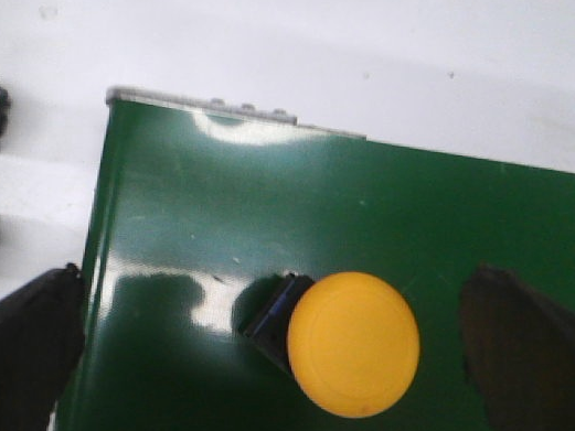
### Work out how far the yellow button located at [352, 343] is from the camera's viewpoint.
It's about 16.1 cm away.

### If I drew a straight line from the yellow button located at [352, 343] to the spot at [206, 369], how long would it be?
About 7.8 cm.

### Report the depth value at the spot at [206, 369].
21.5 cm, roughly.

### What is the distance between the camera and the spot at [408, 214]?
Its depth is about 23.9 cm.

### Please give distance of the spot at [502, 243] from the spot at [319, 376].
Around 12.9 cm.

